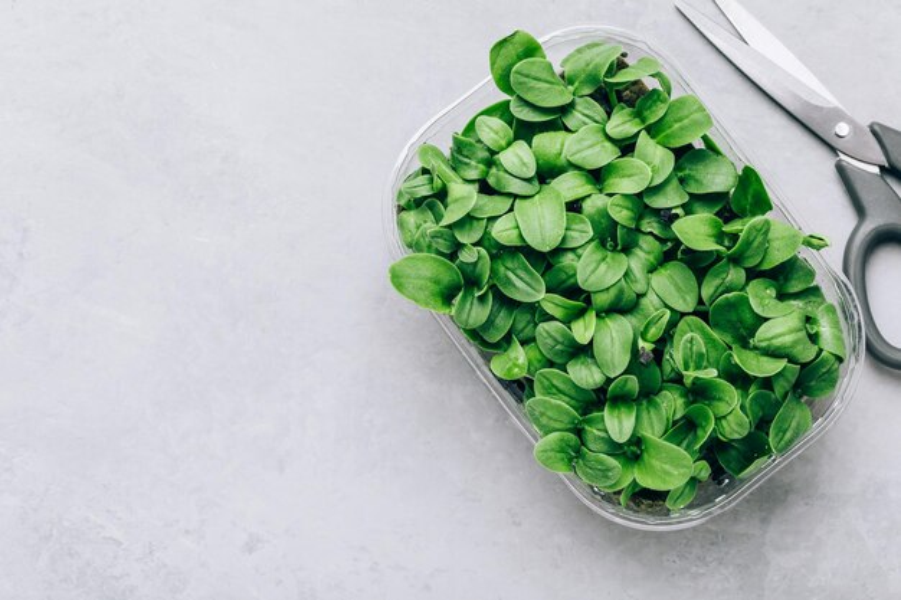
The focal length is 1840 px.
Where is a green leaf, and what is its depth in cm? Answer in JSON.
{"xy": [426, 281], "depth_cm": 68.3}
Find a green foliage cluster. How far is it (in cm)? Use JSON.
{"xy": [619, 274], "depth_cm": 67.1}
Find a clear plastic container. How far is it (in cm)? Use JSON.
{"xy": [510, 393], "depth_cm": 71.8}
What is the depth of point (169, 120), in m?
0.778
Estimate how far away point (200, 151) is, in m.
0.776
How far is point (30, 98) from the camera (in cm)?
78.2
